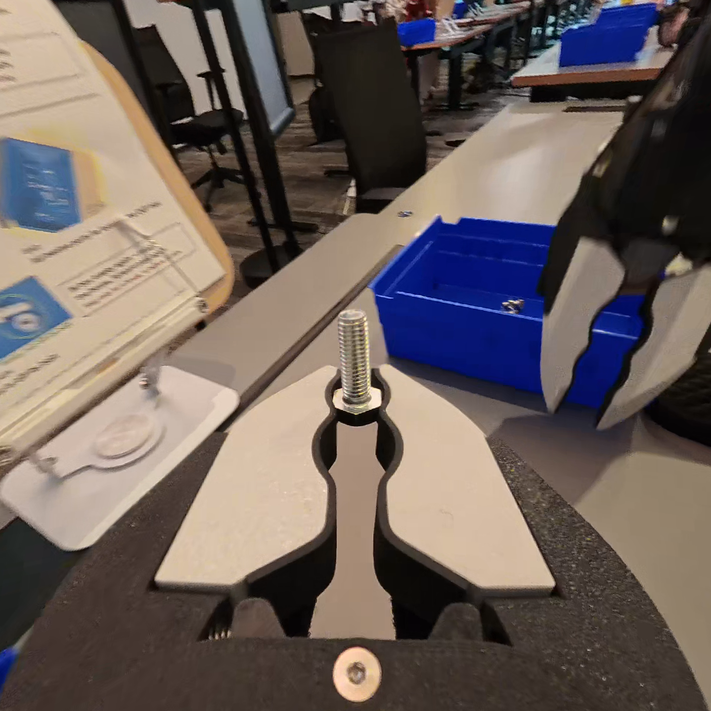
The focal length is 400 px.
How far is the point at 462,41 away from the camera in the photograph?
4020 millimetres

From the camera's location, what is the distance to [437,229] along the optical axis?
585mm

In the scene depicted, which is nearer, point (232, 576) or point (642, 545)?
point (232, 576)

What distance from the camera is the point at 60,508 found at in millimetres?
383

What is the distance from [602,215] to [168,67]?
3700mm

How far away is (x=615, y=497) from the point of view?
33.2cm

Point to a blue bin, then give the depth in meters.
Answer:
(452, 327), 0.431 meters

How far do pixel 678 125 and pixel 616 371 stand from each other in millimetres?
234

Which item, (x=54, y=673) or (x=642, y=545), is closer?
(x=54, y=673)

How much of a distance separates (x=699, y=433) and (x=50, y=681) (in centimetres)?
47.8

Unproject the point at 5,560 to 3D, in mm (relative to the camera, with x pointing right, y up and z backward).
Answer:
(-318, -189, -350)

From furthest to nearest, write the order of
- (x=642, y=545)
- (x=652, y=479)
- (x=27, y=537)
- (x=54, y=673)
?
(x=27, y=537)
(x=652, y=479)
(x=642, y=545)
(x=54, y=673)

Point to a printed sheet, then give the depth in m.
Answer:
(15, 229), 0.296 m

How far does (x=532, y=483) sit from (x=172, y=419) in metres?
0.462

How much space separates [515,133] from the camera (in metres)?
1.378

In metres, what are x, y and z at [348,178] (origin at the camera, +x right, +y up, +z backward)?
(-0.053, 1.457, -3.522)

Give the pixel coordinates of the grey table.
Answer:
(657,589)

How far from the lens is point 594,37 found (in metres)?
1.605

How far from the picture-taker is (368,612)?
0.281m

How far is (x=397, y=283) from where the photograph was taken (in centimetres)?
50.6

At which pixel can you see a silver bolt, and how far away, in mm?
(353,347), 101 mm
